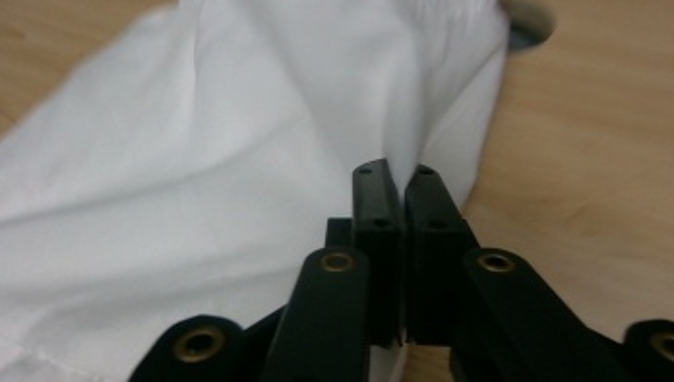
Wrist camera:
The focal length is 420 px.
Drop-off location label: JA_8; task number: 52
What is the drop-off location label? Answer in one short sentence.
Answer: The drop-off location label is JA_8.
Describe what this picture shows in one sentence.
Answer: A black robotic gripper is pinching a piece of white fabric that lies on a light wood-grain surface.
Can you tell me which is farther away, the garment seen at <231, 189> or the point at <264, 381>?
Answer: the garment seen at <231, 189>
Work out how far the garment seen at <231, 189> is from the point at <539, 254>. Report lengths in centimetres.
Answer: 12.2 cm
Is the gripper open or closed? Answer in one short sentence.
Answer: The gripper is closed, with a fold of fabric between its fingers.
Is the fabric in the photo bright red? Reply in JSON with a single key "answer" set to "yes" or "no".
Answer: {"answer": "no"}
